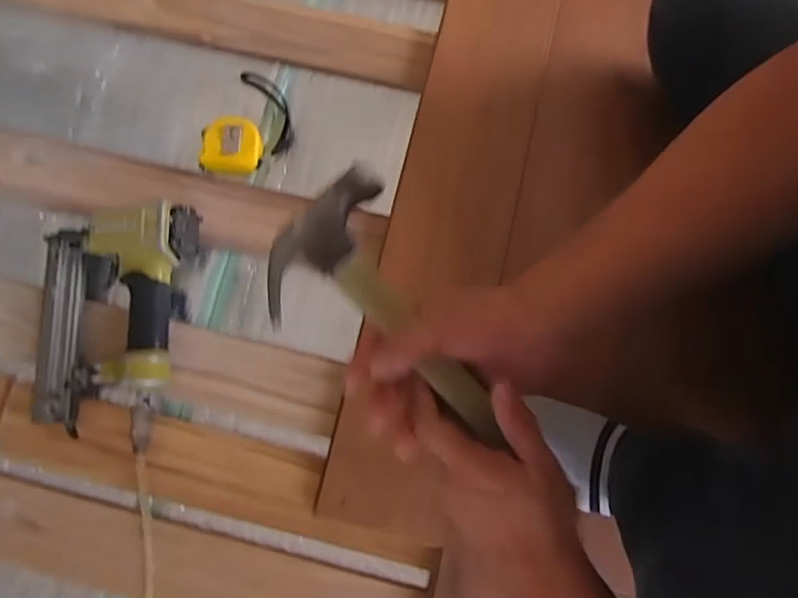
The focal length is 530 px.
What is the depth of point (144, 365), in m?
0.541
